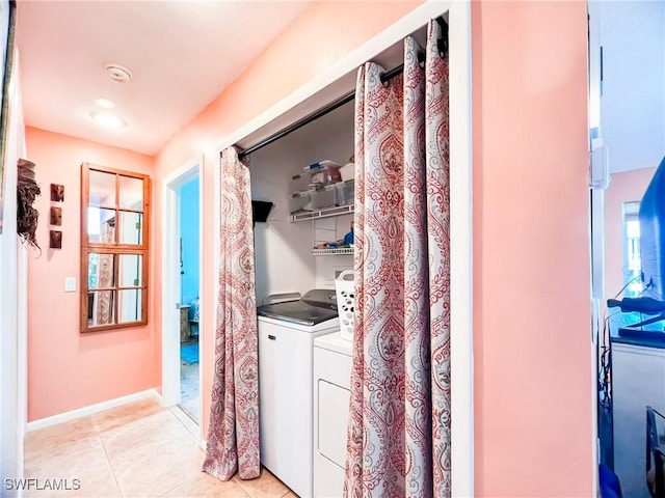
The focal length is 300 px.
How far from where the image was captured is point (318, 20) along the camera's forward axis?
131 centimetres

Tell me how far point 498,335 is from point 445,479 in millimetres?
439

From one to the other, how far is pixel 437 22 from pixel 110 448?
309 centimetres

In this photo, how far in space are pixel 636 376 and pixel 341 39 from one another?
6.11ft

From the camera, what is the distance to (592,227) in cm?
69

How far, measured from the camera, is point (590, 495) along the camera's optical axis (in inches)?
26.5

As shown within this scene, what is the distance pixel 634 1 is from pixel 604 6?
10 centimetres

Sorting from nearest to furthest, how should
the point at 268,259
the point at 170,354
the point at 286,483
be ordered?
the point at 286,483
the point at 268,259
the point at 170,354

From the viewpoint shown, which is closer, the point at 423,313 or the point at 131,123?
the point at 423,313

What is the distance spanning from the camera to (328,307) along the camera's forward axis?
6.89 ft

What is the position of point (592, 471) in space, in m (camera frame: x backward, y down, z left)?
(-0.67, 0.50, -0.58)

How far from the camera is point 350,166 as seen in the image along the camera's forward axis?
2.05 metres

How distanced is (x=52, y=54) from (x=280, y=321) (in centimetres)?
192

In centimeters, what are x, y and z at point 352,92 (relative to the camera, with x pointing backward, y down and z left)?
(-129, -67, -9)

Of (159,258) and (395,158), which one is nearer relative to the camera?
(395,158)

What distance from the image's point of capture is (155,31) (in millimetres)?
1489

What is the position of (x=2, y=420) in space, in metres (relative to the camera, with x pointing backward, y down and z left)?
(-1.17, 0.67, 1.29)

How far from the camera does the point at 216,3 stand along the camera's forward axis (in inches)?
52.2

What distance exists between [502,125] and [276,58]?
4.04 ft

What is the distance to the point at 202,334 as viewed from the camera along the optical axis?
84.9 inches

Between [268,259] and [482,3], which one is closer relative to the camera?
[482,3]

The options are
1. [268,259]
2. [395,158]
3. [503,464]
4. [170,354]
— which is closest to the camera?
[503,464]

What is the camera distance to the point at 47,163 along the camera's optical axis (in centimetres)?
252
